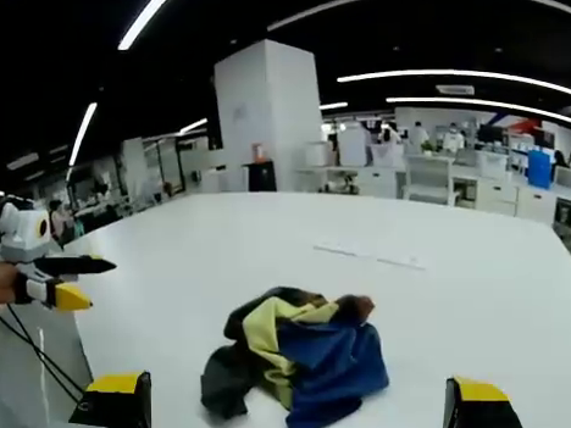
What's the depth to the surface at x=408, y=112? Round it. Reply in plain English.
Depth: 20 ft.
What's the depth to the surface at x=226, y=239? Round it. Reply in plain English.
Depth: 3 ft.
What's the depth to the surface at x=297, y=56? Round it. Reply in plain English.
Depth: 10 ft.
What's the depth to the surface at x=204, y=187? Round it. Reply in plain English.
Depth: 7 ft.
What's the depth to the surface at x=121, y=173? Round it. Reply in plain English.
Depth: 16 ft.
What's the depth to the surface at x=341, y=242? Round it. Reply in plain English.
Depth: 2 ft.
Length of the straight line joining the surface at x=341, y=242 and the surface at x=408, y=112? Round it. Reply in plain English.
I get 22 ft.
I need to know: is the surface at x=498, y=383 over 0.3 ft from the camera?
yes
